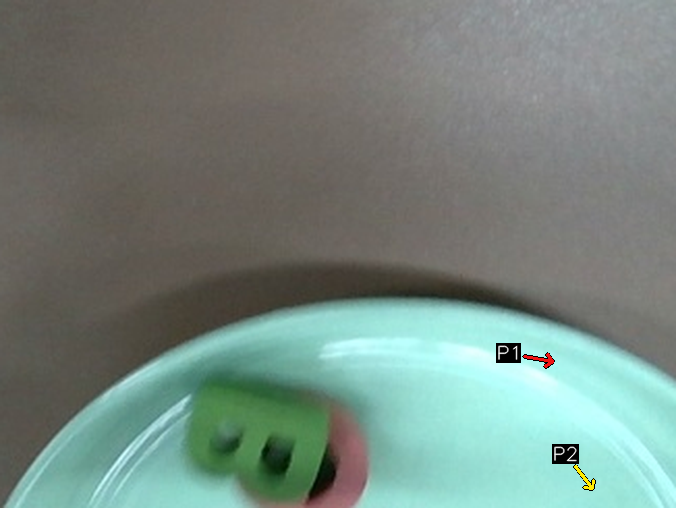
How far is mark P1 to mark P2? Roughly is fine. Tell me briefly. The real-world distance between mark P1 and mark P2 is approximately 4 cm.
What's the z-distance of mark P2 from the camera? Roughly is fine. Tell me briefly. Mark P2 lies at roughly 20 cm from the camera.
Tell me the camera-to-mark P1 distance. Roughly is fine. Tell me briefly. The distance from the camera to mark P1 is 18 cm.
